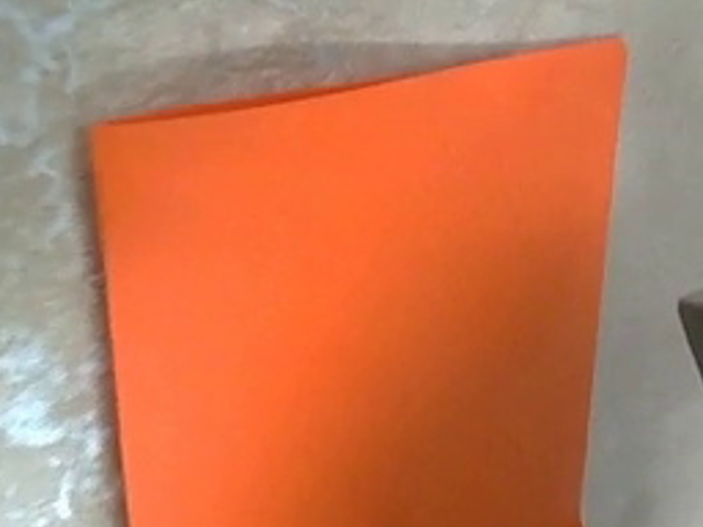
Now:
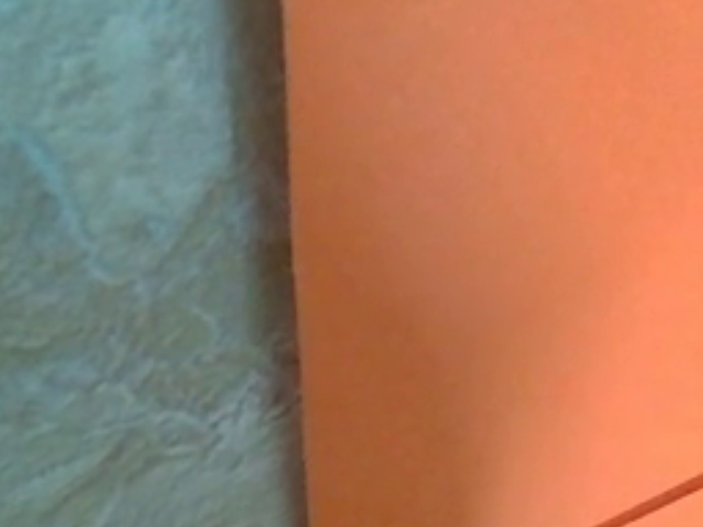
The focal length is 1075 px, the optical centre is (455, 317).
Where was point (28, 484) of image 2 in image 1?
out of view
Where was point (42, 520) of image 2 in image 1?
out of view
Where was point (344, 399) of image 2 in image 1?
out of view
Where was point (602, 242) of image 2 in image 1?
out of view
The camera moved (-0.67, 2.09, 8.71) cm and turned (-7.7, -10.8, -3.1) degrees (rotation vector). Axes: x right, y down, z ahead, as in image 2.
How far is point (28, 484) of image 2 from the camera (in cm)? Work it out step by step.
Same point in image 1: out of view, so can't triangulate
Depth ≈ 6.0 cm
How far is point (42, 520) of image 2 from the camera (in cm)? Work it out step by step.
Same point in image 1: out of view, so can't triangulate
Depth ≈ 6.2 cm
